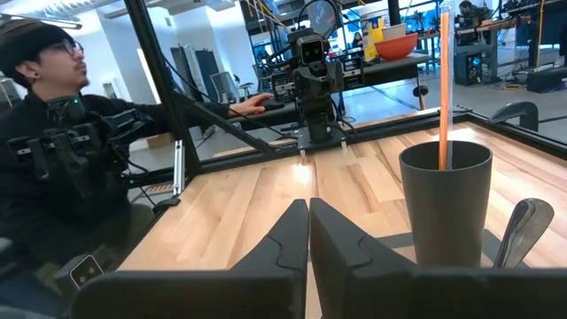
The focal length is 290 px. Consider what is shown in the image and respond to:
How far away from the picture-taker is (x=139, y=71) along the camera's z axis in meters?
4.782

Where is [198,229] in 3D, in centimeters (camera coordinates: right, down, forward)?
(-15.0, 12.1, 51.7)

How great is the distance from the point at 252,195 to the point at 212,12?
16.397 ft

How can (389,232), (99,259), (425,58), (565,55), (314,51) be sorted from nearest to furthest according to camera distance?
1. (389,232)
2. (99,259)
3. (314,51)
4. (425,58)
5. (565,55)

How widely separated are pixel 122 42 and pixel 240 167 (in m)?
4.953

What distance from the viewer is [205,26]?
481.6 cm

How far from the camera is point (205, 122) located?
77.4 centimetres

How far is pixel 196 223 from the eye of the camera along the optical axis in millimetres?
537

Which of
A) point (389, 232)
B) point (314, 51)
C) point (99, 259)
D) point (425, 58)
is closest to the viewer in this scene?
point (389, 232)

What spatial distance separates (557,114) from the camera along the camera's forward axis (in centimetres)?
282.2

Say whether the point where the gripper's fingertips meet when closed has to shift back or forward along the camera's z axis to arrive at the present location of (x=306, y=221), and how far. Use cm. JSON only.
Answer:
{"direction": "back", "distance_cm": 2.5}

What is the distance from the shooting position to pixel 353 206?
463 mm

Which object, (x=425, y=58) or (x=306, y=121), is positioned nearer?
(x=306, y=121)

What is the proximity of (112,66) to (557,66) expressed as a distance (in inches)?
253.35

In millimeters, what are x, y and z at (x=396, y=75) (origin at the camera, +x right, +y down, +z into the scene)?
(405, -303, 1007)

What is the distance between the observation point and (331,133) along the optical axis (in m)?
0.774

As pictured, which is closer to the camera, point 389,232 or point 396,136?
point 389,232

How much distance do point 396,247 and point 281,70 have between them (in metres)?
0.405

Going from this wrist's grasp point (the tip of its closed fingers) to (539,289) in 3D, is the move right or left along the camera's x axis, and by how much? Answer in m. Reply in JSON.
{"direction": "right", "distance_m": 0.021}

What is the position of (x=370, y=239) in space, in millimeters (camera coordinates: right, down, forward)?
(22, 19, 71)

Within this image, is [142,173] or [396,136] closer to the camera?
[396,136]

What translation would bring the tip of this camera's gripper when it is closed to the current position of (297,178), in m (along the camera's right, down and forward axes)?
(0.023, 0.018, 0.511)

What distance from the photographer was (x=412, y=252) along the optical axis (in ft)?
1.111

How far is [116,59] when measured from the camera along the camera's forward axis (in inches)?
181.54

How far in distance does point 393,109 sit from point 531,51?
2.554 m

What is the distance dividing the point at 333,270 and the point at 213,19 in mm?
5420

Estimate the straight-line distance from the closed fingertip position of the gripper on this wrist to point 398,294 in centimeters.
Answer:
6.8
